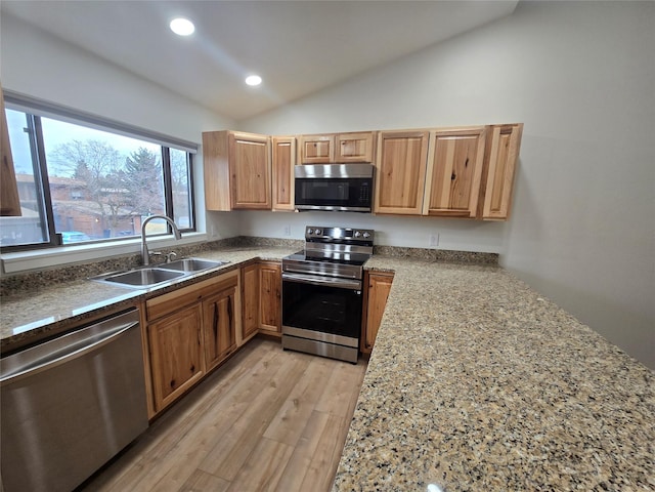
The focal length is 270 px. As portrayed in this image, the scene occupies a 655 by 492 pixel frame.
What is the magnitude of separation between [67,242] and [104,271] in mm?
285

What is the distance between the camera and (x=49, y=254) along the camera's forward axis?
5.21 ft

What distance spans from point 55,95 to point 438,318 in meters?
2.44

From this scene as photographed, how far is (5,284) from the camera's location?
141cm

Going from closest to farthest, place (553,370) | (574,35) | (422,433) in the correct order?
(422,433) → (553,370) → (574,35)

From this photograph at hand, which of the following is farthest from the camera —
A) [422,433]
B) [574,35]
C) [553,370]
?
[574,35]

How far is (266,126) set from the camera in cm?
295

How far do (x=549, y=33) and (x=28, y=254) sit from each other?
12.8 ft

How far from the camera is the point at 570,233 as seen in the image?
7.23ft

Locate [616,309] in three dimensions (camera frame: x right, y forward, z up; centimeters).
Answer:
(236, 216, -51)

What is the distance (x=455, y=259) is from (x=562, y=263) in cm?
82

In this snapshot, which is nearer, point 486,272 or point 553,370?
point 553,370

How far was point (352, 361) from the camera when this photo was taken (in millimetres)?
2391

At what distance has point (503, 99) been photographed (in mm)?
2238

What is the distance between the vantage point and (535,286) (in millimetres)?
2342

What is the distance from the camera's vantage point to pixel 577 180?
7.01ft

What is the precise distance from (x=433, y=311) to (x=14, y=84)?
2.44 m

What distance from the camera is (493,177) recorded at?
2.12 metres

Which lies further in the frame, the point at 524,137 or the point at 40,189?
the point at 524,137

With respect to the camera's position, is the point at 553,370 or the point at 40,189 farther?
the point at 40,189

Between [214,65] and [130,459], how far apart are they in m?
2.63

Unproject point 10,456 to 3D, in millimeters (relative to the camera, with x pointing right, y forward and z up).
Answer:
(-1219, 1020, -809)

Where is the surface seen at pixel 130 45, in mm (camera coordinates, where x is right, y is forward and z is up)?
(-1250, 1682, 1270)
